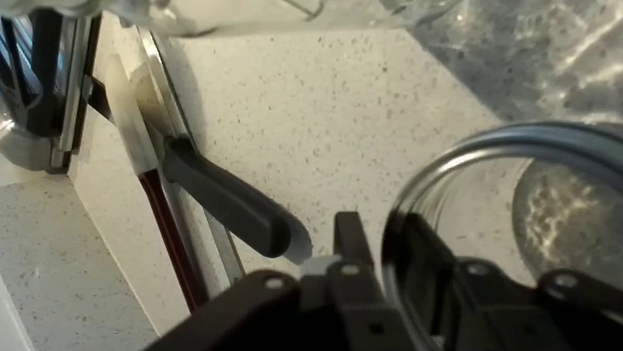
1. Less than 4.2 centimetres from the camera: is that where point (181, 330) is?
No
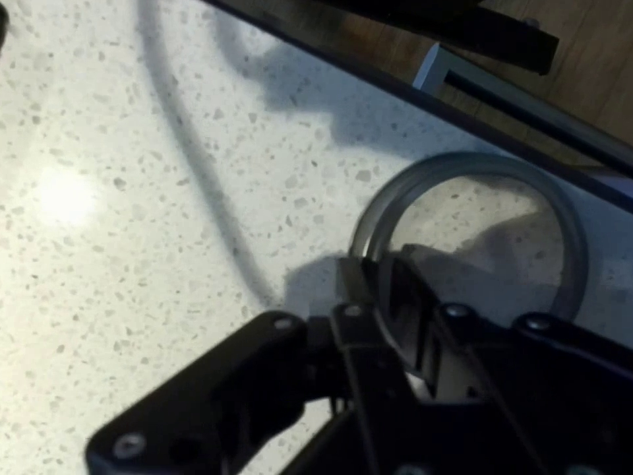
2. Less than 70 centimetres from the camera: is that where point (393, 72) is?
No
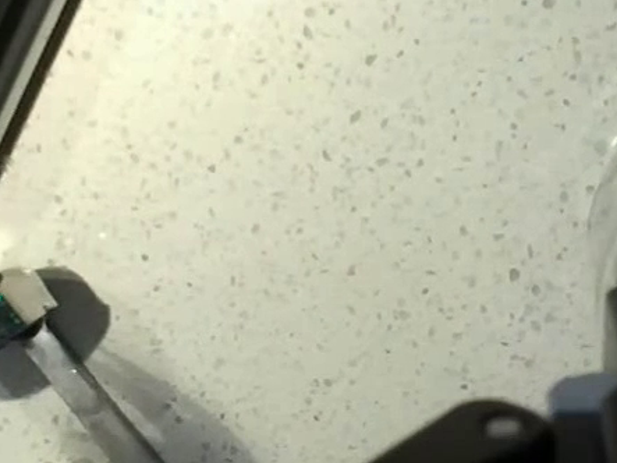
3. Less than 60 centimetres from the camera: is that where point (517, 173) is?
Yes
